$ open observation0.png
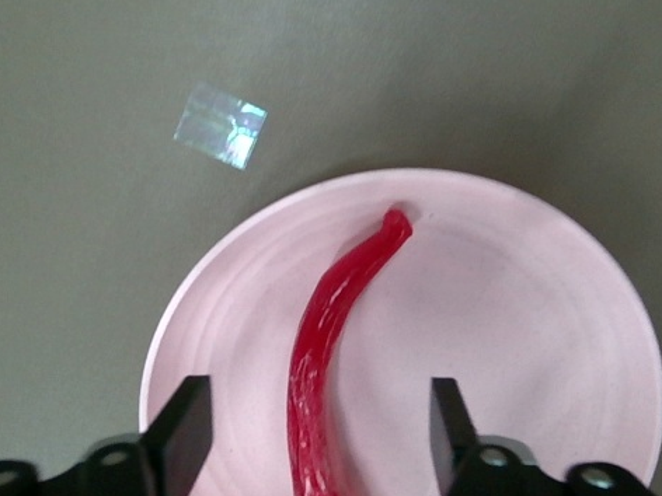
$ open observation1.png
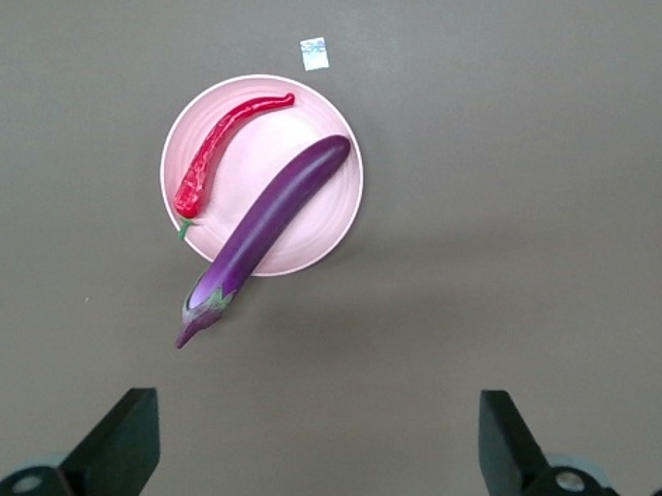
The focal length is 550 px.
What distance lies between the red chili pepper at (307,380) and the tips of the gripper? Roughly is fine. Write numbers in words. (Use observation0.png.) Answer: Four centimetres.
